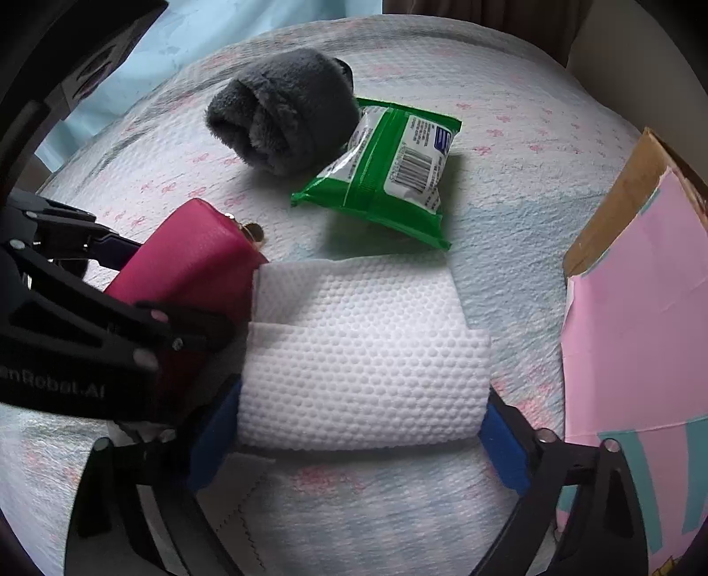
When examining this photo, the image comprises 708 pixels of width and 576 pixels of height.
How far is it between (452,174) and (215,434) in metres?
0.185

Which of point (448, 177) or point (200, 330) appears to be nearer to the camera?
point (200, 330)

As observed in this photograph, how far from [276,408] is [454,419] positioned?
0.065 meters

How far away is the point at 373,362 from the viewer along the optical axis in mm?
94

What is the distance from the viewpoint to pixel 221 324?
105mm

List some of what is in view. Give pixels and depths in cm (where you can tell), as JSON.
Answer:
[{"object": "folded white cloth", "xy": [363, 355], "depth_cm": 9.6}, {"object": "fluffy grey sock roll", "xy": [283, 111], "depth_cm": 11.3}, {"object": "pink cardboard box", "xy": [637, 319]}, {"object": "thin grey cloth", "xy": [244, 492], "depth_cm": 9.1}]

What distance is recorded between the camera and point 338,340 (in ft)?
0.329

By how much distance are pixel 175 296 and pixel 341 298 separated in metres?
0.071

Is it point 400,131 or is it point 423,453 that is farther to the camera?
point 400,131

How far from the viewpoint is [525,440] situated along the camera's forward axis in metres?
0.065

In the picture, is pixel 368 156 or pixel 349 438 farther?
pixel 368 156

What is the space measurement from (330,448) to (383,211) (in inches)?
3.94

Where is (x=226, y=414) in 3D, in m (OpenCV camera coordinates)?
(-0.046, 0.041, 0.086)

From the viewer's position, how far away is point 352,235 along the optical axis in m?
0.139

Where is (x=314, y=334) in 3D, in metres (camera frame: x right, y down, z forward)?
(-0.015, 0.012, 0.103)

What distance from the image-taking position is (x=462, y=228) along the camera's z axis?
0.137 m

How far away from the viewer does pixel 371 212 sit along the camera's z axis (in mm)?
116

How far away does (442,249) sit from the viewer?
0.120 meters
